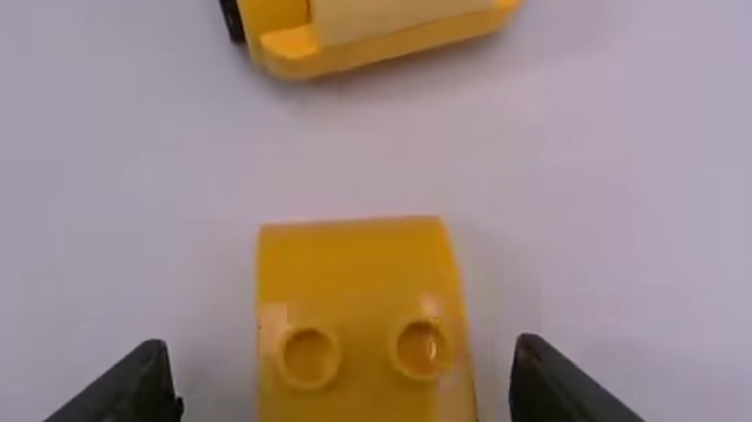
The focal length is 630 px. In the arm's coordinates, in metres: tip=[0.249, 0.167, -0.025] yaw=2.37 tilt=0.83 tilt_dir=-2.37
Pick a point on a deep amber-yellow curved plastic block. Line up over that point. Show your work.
Deep amber-yellow curved plastic block: at (365, 390)
Going straight down, the gripper lands at: (344, 373)
Error right in the picture ≈ 0.003 m
Error up in the picture ≈ -0.003 m
Picture right, in the arm's axes = (cos(yaw), sin(yaw)) = (cos(2.37), sin(2.37)) = (-0.717, 0.697)
Picture up, in the arm's axes = (-sin(yaw), cos(yaw)) = (-0.697, -0.717)
Move = error right × picture right + error up × picture up = 0.003 × (-0.717, 0.697) + (-0.003) × (-0.697, -0.717) = (0.000, 0.004) m
New position = tip + move = (0.249, 0.167) + (0.000, 0.004) = (0.249, 0.171) m
Length of the move = √(0.000² + 0.004²) = 0.004 m
Lined up before the move (within 0.02 m)? 0.004 < 0.02, so yes
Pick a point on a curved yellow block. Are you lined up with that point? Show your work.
Curved yellow block: at (365, 279)
Going straight down, the gripper lands at: (344, 373)
Error right in the picture ≈ 0.003 m
Error up in the picture ≈ 0.013 m
Picture right, in the arm's axes = (cos(yaw), sin(yaw)) = (cos(2.37), sin(2.37)) = (-0.717, 0.697)
Picture up, in the arm's axes = (-sin(yaw), cos(yaw)) = (-0.697, -0.717)
Move = error right × picture right + error up × picture up = 0.003 × (-0.717, 0.697) + 0.013 × (-0.697, -0.717) = (-0.011, -0.007) m
New position = tip + move = (0.249, 0.167) + (-0.011, -0.007) = (0.238, 0.160) m
Length of the move = √((-0.011)² + (-0.007)²) = 0.013 m
Lined up (within 0.02 m)? 0.013 < 0.02, so yes
